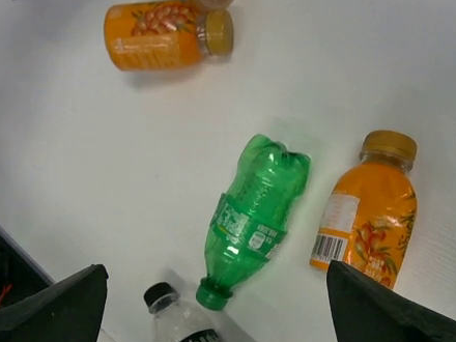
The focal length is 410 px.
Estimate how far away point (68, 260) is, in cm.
50.6
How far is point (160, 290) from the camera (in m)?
0.41
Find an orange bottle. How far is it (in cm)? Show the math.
Position in the image: (153, 35)
Endpoints: (104, 40), (232, 29)
Span in pixels = √((232 - 104)² + (40 - 29)²) = 128 px
Physical span ≈ 12.2 cm
Distance = focal length · physical span / span in pixels = 410 · 12.2 / 128 = 39.1 cm
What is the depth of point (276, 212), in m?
0.33
